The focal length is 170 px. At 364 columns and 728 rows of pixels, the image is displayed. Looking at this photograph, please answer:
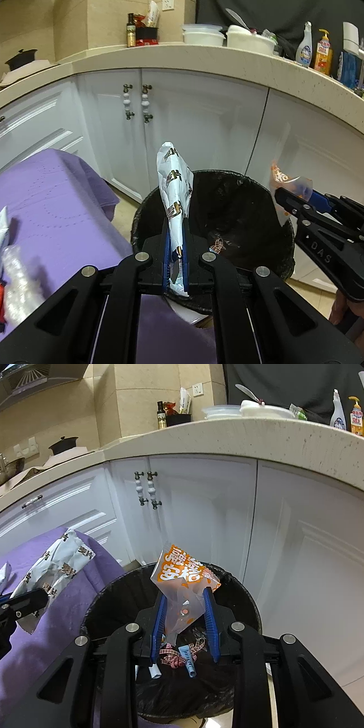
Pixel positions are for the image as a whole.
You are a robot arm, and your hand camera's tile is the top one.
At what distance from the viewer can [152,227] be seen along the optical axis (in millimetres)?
301

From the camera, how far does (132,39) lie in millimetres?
639

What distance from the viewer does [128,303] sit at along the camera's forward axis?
4.6 centimetres

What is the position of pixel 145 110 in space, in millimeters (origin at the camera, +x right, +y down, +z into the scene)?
(-103, -204, 454)

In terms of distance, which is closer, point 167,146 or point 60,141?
point 167,146

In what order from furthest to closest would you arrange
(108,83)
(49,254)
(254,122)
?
(108,83) → (254,122) → (49,254)

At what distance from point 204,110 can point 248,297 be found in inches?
15.71

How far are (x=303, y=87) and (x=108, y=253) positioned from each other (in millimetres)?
375

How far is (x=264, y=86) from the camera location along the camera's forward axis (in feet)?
0.907

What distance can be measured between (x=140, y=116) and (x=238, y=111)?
30.2 cm

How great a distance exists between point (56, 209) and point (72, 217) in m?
0.032

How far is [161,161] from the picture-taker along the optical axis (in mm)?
143

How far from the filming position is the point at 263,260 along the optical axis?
0.940ft

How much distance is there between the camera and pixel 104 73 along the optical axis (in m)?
0.461

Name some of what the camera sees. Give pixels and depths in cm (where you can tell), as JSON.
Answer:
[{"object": "cluttered worktop", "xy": [204, 59], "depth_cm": 28.3}, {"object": "clear crumpled wrapper", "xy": [18, 286]}, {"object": "black trash bin", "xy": [257, 193], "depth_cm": 33.2}, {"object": "orange wrapper", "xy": [282, 178], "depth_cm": 16.1}, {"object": "purple table", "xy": [58, 213], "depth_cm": 17.4}]

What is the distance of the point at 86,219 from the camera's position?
6.93 inches

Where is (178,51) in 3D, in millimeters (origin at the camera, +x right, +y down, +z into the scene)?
(-6, -281, 295)

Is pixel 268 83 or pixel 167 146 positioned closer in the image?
pixel 167 146
